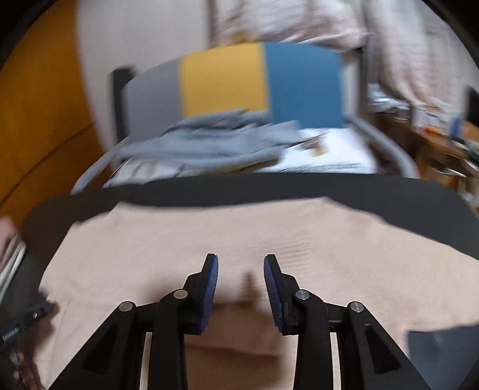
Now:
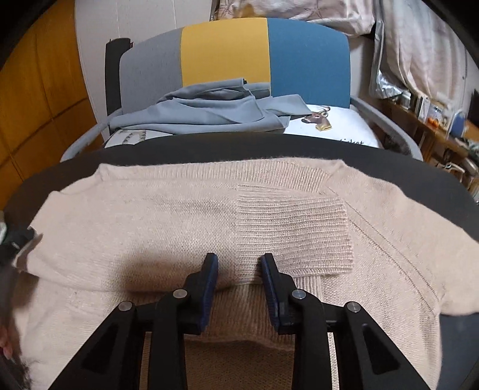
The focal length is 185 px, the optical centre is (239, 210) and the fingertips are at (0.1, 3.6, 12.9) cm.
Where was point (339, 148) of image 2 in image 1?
[329, 181]
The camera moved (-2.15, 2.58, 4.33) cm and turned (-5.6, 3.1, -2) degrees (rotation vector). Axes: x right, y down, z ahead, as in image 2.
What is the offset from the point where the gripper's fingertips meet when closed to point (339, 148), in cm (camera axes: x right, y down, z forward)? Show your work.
In image 1: (329, 181)
Lens distortion: too large to triangulate
Estimated depth ≈ 25.4 cm
Right of the camera ≈ 16.1 cm
Down from the camera ≈ -9.9 cm
Offset = (right, down, depth) − fingertips = (16.1, -9.9, 25.4) − (0.1, 3.6, 12.9) = (16.0, -13.5, 12.5) cm
Between the fingers? no
